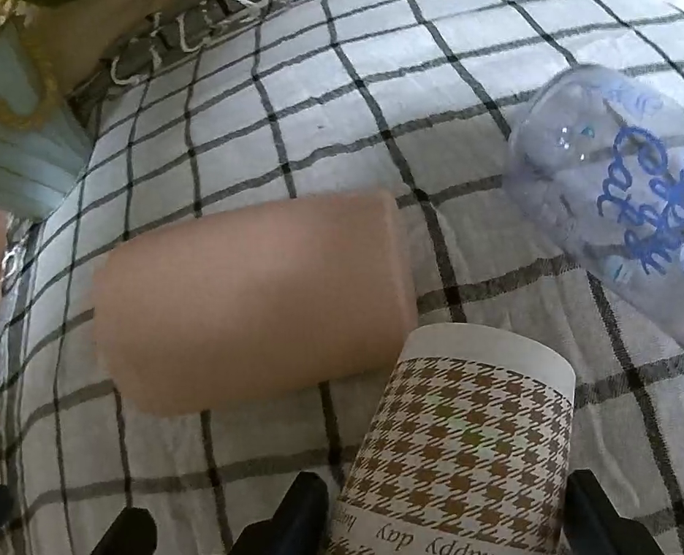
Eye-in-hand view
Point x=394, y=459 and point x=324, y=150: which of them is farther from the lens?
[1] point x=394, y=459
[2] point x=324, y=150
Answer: 2
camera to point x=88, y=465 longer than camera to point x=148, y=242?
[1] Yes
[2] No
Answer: 1
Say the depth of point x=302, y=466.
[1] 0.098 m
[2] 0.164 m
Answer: 2
